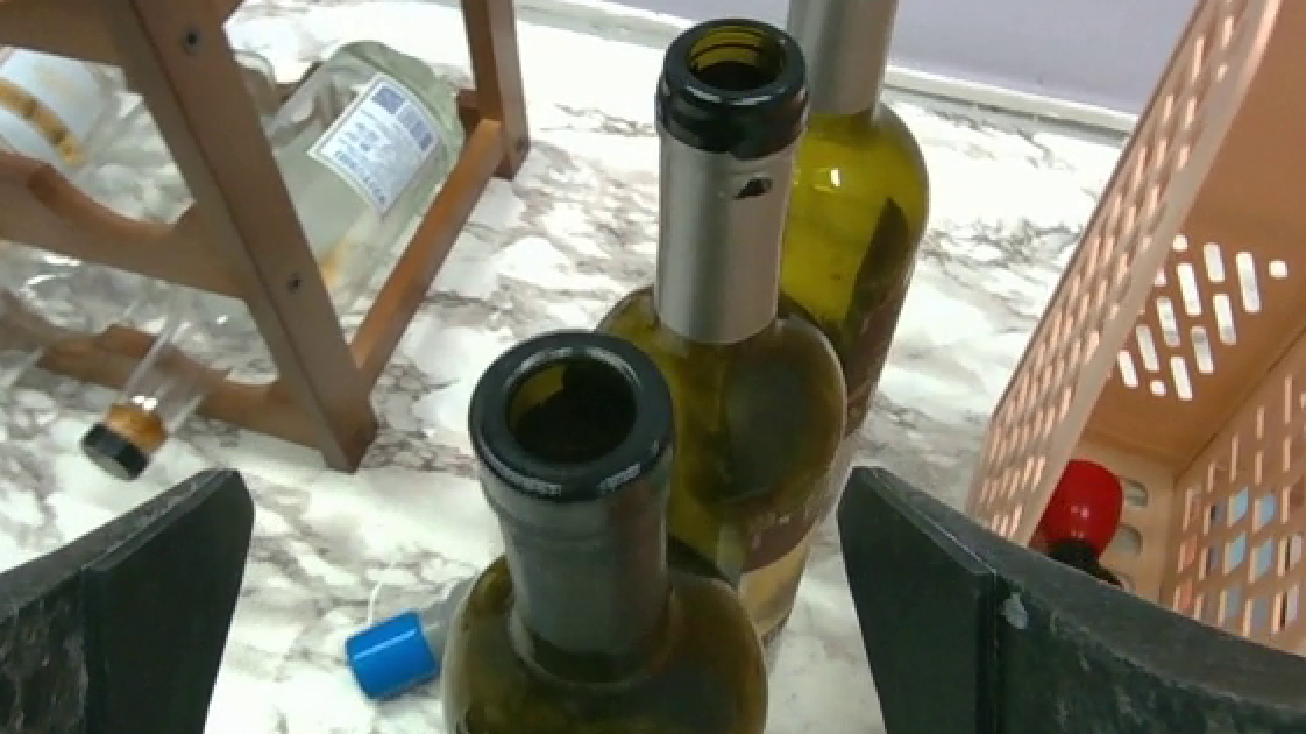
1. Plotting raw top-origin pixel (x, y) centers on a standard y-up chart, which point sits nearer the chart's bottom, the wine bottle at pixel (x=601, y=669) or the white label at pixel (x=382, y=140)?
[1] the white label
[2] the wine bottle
1
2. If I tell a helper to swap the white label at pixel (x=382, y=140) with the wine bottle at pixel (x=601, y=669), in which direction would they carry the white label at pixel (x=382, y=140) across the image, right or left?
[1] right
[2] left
1
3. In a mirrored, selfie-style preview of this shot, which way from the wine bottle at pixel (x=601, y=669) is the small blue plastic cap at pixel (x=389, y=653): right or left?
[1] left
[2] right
2
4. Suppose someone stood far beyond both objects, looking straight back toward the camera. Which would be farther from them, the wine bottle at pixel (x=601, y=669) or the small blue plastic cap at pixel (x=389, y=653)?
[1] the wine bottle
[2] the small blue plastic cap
1
